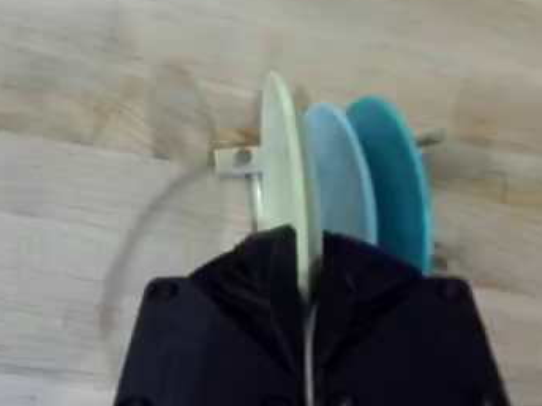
Prompt: depth of the spot at pixel column 100, row 95
[a] 16 centimeters
[b] 7 centimeters
[c] 34 centimeters
[d] 74 centimeters
Response: [c]

Prompt: depth of the spot at pixel column 176, row 204
[a] 35 centimeters
[b] 16 centimeters
[c] 4 centimeters
[d] 8 centimeters
Response: [a]

Prompt: depth of the spot at pixel column 342, row 78
[a] 151 centimeters
[b] 36 centimeters
[c] 94 centimeters
[d] 58 centimeters
Response: [b]

Prompt: depth of the spot at pixel column 71, row 214
[a] 34 centimeters
[b] 17 centimeters
Response: [a]

